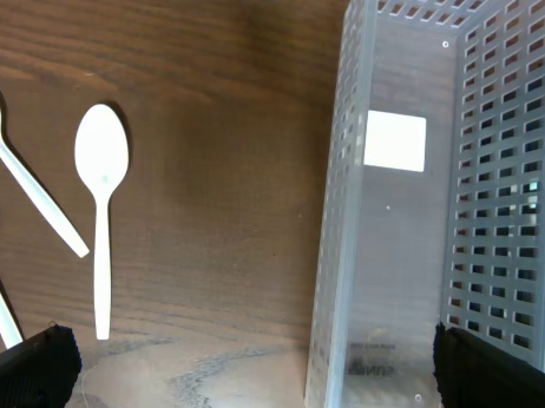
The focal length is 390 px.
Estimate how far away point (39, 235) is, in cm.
27.7
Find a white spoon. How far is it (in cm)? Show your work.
Position in the image: (100, 136)
Opposite edges: (102, 105), (102, 339)
Apparent size = 339 - 105 = 234 px
Actual size ≈ 17.2 cm
Distance from the camera = focal length × actual size / apparent size = 390 × 17.2 / 234 = 28.7 cm
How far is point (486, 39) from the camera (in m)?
0.296
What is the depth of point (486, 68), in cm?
29.1
